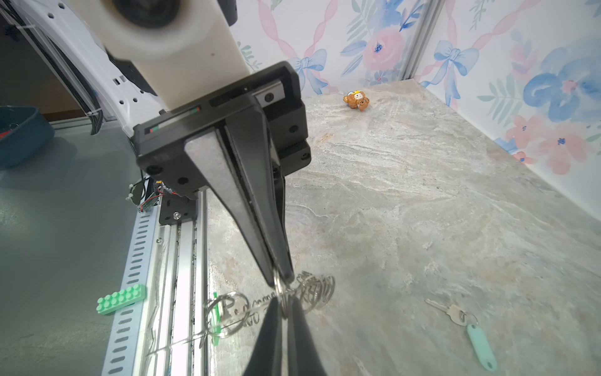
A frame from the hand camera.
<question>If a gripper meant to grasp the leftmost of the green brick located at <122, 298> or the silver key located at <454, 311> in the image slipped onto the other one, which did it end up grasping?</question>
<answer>the silver key</answer>
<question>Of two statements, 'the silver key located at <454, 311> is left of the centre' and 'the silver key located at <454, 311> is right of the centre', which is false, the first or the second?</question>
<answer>the first</answer>
